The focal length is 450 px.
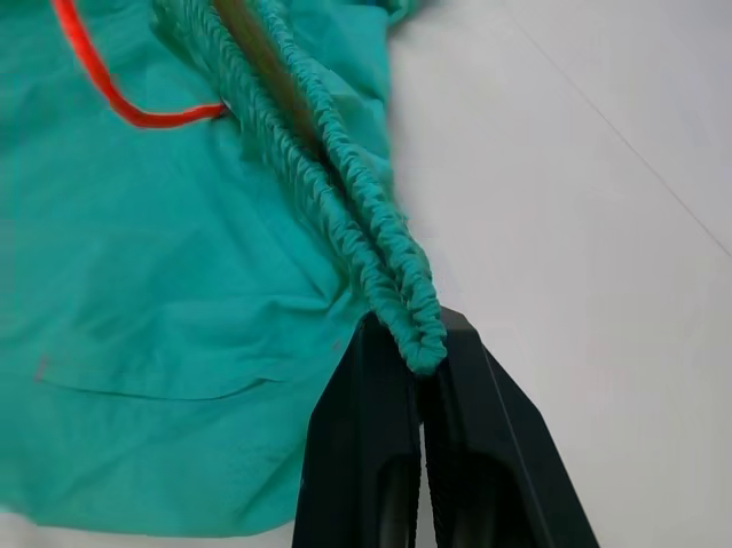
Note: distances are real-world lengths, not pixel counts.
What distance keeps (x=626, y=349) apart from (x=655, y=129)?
0.459 feet

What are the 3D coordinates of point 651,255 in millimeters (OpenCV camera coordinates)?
(147, -9, 230)

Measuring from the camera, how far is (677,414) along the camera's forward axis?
0.202 m

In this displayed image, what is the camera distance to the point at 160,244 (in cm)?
17.5

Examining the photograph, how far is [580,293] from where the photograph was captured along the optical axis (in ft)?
0.705

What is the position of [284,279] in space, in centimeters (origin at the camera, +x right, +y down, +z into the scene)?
(-3.0, 0.2, 16.9)

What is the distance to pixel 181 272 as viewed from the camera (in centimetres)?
17.2

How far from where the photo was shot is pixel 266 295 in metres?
0.167

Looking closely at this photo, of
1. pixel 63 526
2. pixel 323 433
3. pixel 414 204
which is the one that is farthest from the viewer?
pixel 414 204

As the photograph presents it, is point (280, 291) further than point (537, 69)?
No

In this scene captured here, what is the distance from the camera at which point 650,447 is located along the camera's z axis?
0.195 meters

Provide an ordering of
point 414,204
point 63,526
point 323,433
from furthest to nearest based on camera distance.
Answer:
point 414,204, point 63,526, point 323,433

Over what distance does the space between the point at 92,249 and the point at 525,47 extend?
0.845 ft

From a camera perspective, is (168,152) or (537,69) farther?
(537,69)

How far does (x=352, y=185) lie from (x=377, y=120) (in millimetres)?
130

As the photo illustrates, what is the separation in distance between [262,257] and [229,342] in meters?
0.034

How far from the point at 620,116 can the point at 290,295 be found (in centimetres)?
22.5

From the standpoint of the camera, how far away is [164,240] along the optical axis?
6.91 inches

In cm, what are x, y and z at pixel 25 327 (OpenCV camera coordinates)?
(-12.3, 2.0, 16.0)

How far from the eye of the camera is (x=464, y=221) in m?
0.218

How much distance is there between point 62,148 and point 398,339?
192mm

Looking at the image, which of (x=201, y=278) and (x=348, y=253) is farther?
(x=201, y=278)

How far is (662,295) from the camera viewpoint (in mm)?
223
